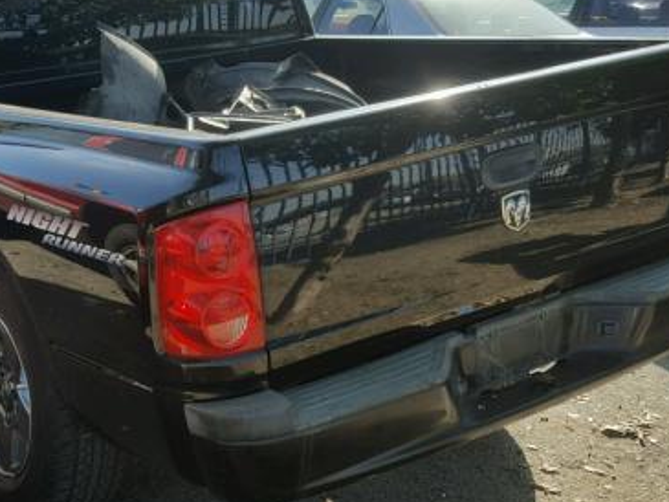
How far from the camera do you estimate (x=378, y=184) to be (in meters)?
2.78

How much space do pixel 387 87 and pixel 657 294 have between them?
202 centimetres

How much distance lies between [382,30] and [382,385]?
6010 millimetres

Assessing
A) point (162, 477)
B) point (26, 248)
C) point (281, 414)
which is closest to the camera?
point (281, 414)

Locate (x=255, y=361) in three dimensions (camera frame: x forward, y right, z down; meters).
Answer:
(2.67, -0.19, 0.26)

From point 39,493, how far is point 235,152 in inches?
58.3

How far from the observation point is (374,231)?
281 cm

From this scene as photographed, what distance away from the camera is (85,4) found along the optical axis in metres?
4.37

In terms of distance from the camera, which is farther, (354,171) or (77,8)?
(77,8)

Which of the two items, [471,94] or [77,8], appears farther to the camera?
[77,8]

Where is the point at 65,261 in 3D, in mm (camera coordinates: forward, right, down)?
(2975, -718, 27)

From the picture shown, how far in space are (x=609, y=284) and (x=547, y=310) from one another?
1.04ft

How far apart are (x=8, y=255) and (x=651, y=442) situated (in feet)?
8.33

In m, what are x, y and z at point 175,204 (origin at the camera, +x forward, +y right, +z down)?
(2.57, -0.37, -0.11)

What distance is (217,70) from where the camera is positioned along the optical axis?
455 cm

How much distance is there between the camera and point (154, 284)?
103 inches

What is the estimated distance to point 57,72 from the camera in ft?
14.1

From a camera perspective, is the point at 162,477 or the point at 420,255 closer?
the point at 420,255

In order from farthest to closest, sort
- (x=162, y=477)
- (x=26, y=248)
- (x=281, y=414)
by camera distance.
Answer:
1. (x=162, y=477)
2. (x=26, y=248)
3. (x=281, y=414)

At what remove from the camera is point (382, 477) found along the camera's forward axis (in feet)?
13.4

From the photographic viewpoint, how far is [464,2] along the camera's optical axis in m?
8.57

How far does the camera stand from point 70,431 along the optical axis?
330 centimetres

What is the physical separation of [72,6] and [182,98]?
1.87 feet
